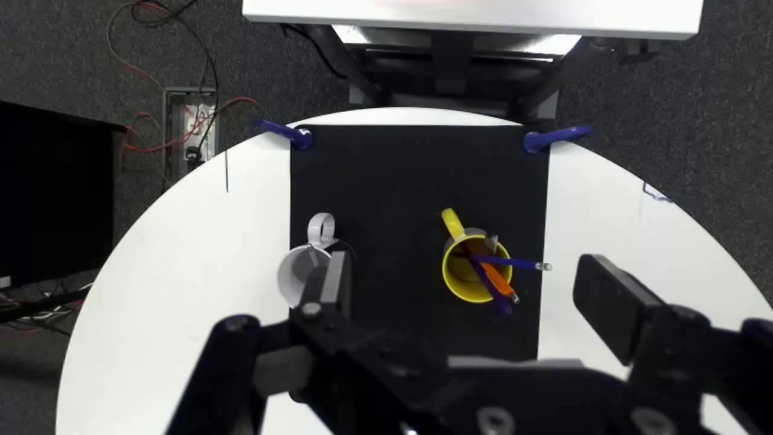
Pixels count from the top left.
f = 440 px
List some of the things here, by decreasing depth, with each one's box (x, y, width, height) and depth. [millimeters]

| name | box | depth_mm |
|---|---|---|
| black mat | [290, 126, 259, 234] | 623 |
| blue clamp | [255, 120, 58, 30] | 611 |
| blue clamp | [522, 126, 69, 27] | 577 |
| yellow mug | [441, 208, 71, 95] | 571 |
| white mug | [277, 213, 61, 94] | 570 |
| orange pen | [466, 243, 54, 61] | 487 |

